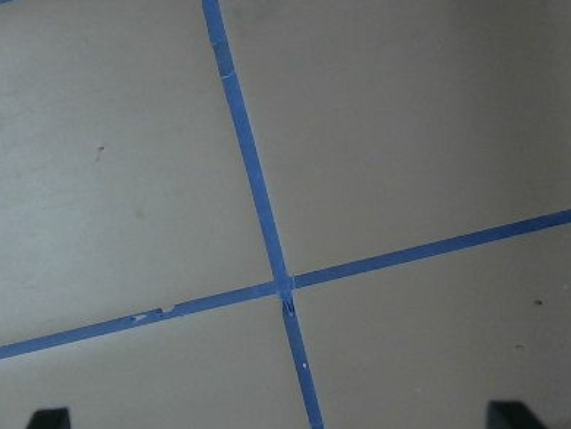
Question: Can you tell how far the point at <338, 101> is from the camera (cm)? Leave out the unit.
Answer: 43.7

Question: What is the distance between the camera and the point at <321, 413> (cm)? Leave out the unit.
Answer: 52.8

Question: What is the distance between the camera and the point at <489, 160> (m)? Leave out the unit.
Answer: 0.463

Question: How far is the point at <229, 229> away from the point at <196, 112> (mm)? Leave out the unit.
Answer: 85

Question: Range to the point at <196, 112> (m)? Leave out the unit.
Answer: 0.430

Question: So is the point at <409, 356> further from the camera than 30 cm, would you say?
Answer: yes

